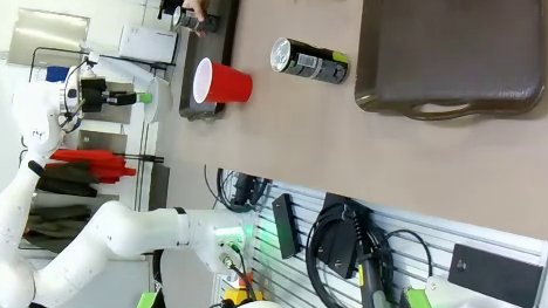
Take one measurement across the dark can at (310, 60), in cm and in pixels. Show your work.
Physical span ≈ 4.8 cm
Opposite edges: (306, 78), (313, 47)
Span in pixels = √((313 − 306)² + (78 − 47)²) = 32 px
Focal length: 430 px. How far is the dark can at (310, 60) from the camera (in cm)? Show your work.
Depth = focal length × physical span / span in pixels = 430 × 4.8 / 32 = 64.5 cm
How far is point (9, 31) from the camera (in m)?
3.578
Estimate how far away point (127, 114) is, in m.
4.345
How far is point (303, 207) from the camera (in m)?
0.981
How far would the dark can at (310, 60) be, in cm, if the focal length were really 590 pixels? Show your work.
Depth = focal length × physical span / span in pixels = 590 × 4.8 / 32 = 88.5 cm
